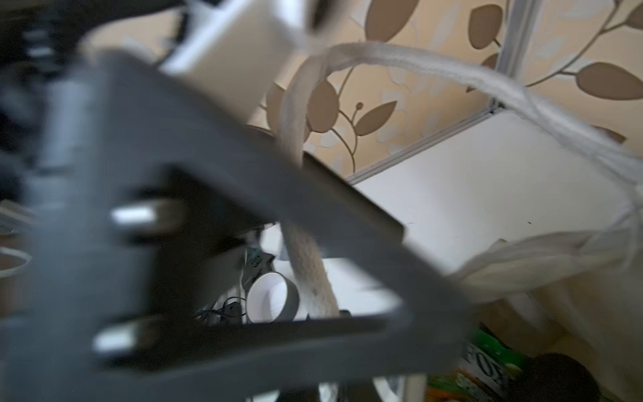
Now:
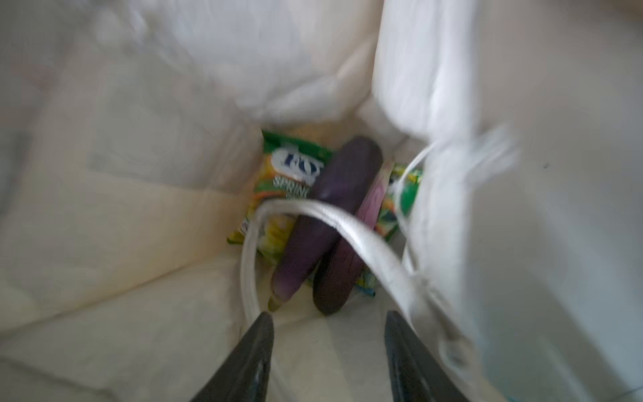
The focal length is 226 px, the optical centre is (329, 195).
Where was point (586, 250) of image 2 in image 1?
out of view
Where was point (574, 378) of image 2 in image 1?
out of view
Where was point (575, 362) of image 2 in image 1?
out of view
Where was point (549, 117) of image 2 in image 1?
out of view
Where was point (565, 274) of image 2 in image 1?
out of view
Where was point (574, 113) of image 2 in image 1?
out of view
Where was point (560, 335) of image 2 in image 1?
out of view
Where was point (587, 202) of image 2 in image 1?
out of view
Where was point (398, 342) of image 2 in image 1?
on the gripper
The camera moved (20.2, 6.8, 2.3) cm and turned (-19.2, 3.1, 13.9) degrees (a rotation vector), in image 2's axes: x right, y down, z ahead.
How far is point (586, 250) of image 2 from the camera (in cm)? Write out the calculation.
In image 1: out of view, so can't triangulate
Depth by eye ≈ 22.5 cm
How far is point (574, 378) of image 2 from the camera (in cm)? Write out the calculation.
In image 1: out of view, so can't triangulate
Depth by eye ≈ 21.0 cm
